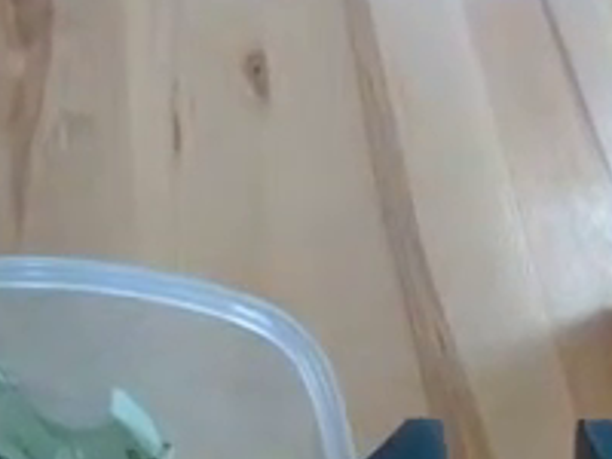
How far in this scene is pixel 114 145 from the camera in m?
0.274

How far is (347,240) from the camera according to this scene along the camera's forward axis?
0.957ft

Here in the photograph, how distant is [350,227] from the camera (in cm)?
29.4

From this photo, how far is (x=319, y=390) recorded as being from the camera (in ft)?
0.624

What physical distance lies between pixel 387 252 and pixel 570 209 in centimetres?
8.7

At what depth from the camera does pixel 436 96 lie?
34.6 centimetres

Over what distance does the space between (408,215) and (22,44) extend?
0.387 ft

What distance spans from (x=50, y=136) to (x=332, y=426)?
120 mm

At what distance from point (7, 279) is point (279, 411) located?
0.192ft

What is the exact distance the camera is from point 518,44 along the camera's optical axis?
0.387 metres

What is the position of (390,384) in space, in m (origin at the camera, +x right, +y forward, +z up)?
(0.023, 0.270, -0.042)

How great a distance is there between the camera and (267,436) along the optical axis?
211 mm

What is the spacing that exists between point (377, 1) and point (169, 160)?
120mm

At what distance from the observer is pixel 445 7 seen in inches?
14.88

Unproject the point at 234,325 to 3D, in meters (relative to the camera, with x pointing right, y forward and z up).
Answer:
(-0.013, 0.190, -0.018)

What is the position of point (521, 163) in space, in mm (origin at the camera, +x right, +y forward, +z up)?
(77, 348, 23)

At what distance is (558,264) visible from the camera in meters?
0.327

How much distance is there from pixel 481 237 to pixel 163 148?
104 millimetres
